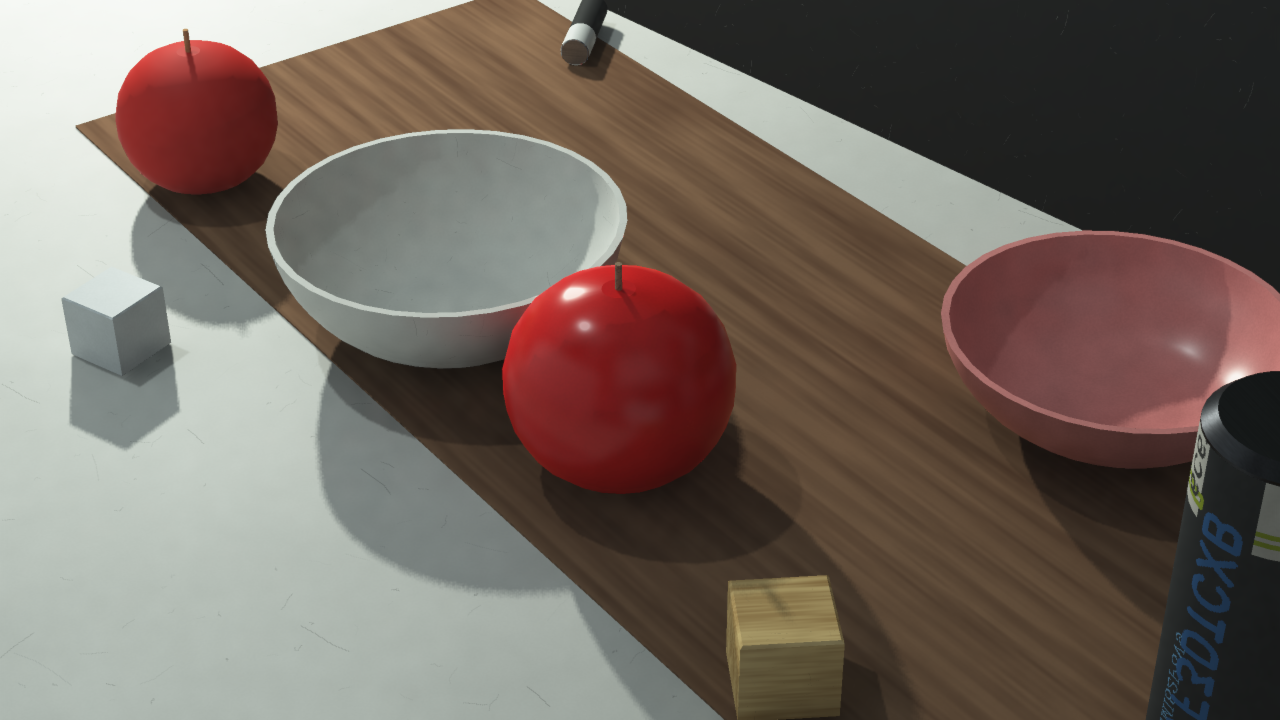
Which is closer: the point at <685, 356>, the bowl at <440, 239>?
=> point at <685, 356>
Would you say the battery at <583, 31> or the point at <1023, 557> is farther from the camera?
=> battery at <583, 31>
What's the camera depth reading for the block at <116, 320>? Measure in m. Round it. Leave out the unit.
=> 0.83
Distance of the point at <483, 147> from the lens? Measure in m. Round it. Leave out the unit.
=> 0.91
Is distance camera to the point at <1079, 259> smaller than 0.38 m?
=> no
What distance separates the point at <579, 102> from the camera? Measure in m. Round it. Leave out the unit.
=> 1.03
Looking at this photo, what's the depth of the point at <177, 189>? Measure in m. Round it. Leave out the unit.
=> 0.94
